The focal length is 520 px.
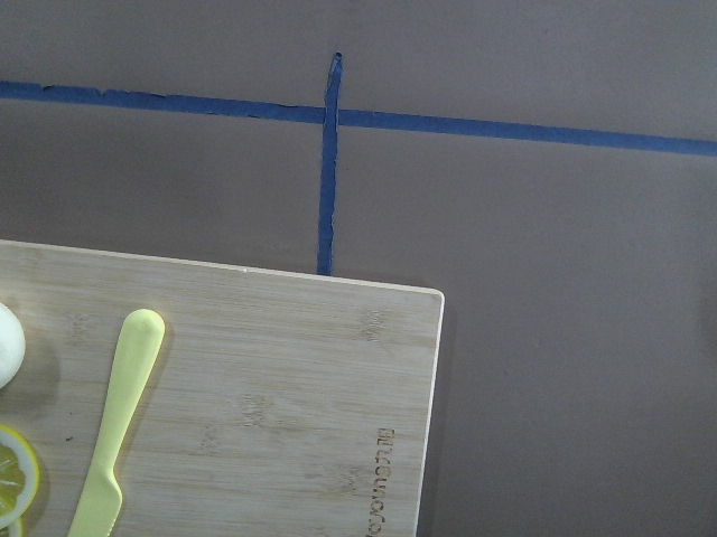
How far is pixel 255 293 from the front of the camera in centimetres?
30.1

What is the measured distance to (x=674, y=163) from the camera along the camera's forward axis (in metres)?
0.343

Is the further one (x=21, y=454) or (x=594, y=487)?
(x=594, y=487)

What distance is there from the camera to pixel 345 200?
319 mm

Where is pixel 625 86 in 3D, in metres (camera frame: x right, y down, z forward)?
(0.173, -0.120, 0.337)

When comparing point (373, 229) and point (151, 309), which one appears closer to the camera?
point (151, 309)

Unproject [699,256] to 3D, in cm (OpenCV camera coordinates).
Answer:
(22.8, -1.0, 34.7)

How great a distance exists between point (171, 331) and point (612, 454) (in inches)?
11.49

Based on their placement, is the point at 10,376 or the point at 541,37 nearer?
the point at 10,376

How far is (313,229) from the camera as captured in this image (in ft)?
1.041

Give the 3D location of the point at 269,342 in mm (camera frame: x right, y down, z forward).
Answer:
(-52, 41, 302)

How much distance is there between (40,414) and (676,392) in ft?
1.293

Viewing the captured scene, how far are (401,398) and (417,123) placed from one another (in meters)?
0.169

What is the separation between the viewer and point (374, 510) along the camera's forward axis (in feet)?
1.024

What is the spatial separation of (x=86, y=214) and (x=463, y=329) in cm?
23.6

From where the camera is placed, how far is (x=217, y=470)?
30.0 cm

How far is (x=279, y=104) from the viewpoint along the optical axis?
1.026 feet

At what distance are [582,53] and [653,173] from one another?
9.2cm

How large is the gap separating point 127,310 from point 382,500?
18.6 cm

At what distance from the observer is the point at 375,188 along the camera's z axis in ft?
1.052

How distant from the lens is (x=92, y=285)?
0.950 ft
